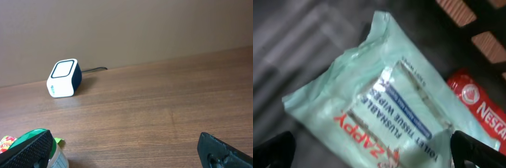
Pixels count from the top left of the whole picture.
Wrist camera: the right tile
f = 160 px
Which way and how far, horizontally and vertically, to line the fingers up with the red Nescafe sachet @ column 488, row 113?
right 88 millimetres; up 1 millimetre

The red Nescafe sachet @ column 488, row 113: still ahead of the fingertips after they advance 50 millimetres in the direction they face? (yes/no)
no

